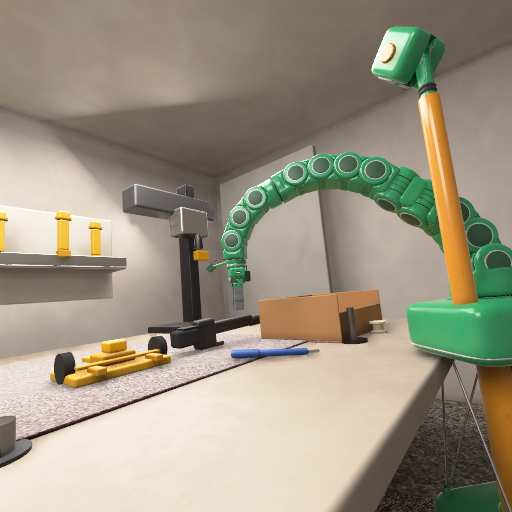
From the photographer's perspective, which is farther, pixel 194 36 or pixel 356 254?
pixel 356 254

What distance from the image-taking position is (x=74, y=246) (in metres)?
1.90

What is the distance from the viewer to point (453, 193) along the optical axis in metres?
0.74

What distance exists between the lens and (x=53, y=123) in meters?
2.64

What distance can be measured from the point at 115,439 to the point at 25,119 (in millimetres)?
3000

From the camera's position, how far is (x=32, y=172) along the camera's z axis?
246.7cm

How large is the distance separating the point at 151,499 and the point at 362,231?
9.065 feet

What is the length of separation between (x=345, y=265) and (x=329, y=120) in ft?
4.78

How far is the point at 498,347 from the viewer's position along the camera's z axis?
64.3 centimetres

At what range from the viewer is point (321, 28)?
192.0 cm

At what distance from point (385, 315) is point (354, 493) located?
2556mm

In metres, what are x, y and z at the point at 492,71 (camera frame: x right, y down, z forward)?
(1.780, -1.389, 2.236)

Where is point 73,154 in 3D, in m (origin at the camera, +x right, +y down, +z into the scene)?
(-1.684, -0.936, 2.740)

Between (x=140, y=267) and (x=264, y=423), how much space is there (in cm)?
286.5

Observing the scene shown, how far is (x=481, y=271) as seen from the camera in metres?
0.78

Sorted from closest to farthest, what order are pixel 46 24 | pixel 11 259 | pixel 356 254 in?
pixel 11 259, pixel 46 24, pixel 356 254

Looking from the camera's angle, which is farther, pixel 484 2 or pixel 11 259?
pixel 484 2

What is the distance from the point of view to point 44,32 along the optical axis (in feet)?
5.84

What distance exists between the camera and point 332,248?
2.98m

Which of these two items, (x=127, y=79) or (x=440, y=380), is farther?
(x=127, y=79)

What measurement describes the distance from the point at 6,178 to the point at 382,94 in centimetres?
320.4

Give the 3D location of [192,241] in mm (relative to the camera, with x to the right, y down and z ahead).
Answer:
(-540, -123, 2524)

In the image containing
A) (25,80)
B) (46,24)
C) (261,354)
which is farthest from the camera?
(25,80)
